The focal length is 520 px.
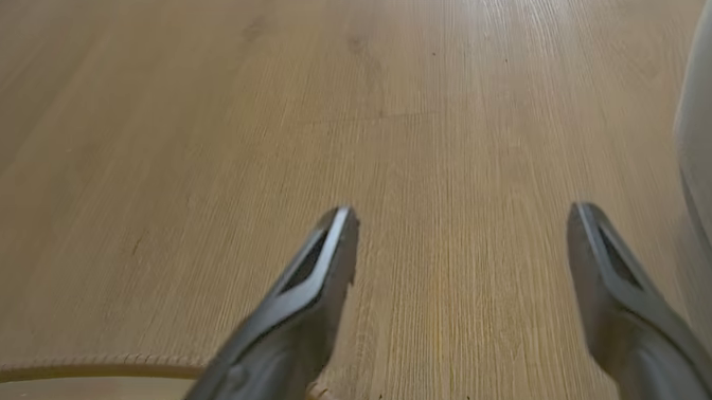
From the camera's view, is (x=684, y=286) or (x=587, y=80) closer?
(x=684, y=286)

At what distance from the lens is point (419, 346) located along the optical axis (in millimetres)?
451

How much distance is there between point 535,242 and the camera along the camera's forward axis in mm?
474

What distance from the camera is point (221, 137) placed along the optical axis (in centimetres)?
67.1

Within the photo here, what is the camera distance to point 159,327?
53.4cm

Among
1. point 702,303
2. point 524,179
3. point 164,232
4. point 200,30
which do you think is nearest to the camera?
point 702,303

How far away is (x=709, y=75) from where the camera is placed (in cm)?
28.6

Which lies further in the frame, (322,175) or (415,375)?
(322,175)

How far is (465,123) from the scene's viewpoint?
0.583m

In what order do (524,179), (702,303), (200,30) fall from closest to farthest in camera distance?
(702,303) < (524,179) < (200,30)

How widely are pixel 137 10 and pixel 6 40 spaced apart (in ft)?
0.738

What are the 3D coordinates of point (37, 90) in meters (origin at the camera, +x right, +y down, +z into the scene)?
(-0.457, -0.163, 0.835)

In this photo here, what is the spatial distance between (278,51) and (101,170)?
10.41 inches

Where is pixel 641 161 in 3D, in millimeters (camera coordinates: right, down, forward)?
(287, -36, 489)

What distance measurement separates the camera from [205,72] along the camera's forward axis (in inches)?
30.06

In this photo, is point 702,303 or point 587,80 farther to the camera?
point 587,80

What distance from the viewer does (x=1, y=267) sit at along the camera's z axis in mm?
634

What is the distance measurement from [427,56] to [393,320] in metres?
0.354

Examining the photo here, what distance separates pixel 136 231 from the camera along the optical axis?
0.615m

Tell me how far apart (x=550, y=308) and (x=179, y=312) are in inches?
13.31

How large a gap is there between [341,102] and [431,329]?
12.44 inches

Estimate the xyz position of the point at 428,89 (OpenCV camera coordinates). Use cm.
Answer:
(8.8, -13.5, 63.1)

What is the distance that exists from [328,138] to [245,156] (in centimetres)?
9.9
